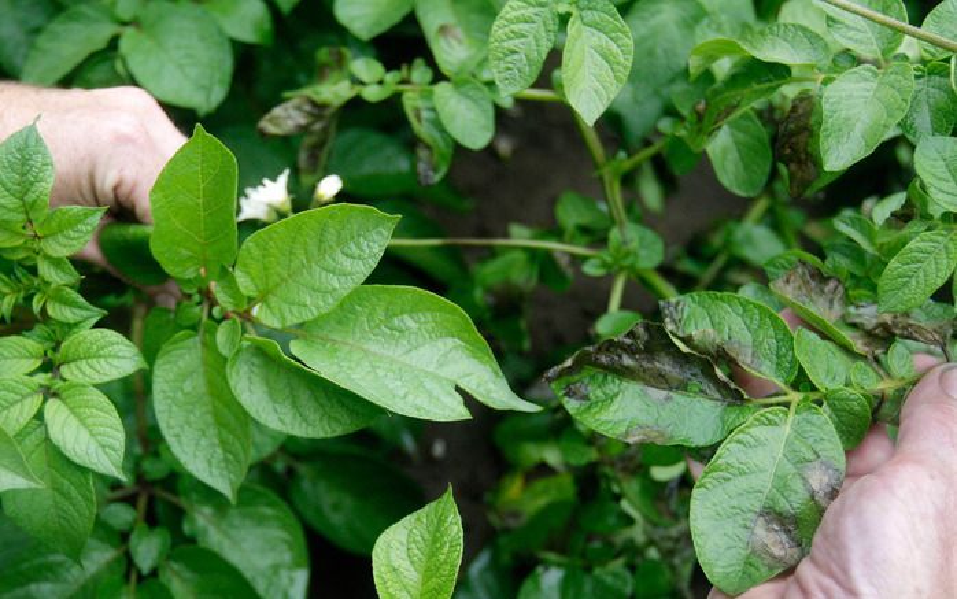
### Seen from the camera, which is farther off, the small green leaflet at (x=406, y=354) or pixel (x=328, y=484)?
pixel (x=328, y=484)

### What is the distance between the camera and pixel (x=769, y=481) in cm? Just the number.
46.0

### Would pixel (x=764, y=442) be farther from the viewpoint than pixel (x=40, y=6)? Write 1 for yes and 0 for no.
0

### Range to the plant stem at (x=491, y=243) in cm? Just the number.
62.4

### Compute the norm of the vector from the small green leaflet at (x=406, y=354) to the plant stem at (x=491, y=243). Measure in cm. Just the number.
17.1

